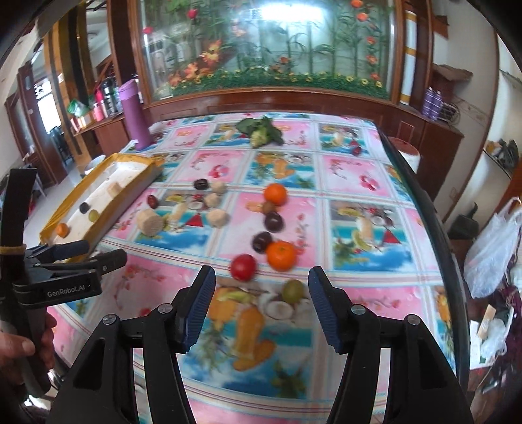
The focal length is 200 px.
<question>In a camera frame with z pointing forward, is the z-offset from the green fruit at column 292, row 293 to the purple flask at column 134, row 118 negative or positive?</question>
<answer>positive</answer>
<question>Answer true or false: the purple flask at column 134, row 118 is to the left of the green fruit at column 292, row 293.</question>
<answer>true</answer>
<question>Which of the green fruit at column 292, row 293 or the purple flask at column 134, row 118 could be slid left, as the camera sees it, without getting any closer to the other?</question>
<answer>the purple flask</answer>
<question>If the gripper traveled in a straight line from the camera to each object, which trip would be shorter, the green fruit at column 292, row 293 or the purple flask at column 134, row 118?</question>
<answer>the green fruit</answer>
